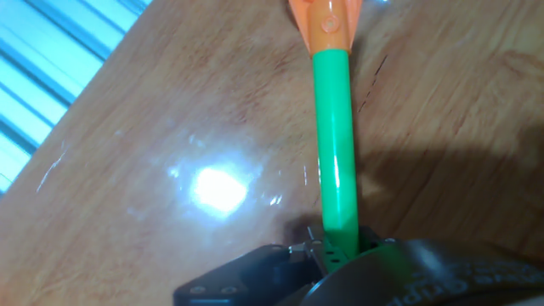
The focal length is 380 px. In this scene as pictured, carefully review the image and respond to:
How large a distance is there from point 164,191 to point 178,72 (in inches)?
3.62

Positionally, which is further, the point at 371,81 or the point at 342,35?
the point at 371,81

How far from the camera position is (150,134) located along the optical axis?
0.967 feet

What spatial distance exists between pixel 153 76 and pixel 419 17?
8.27 inches

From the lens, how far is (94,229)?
0.290m

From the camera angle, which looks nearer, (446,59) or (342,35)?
(342,35)

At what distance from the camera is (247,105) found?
295mm

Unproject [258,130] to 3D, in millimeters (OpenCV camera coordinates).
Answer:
(-14, -19, 293)

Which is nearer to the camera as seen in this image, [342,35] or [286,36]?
[342,35]

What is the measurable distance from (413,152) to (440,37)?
9.1 centimetres

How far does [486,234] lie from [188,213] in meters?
0.222

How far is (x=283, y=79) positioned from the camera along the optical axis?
0.970 feet

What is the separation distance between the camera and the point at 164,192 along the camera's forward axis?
0.292 m

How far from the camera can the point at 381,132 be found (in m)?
0.291

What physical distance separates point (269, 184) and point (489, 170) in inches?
6.46

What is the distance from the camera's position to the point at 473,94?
0.292 metres

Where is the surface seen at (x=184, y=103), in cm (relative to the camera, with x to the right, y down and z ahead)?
(-7.1, -4.0, 29.6)

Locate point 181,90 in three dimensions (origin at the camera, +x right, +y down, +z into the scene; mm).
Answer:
(-74, -49, 297)

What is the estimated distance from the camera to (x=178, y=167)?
29.3 cm

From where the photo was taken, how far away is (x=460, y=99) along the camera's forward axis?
29.2 cm

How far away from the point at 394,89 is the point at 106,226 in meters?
0.241
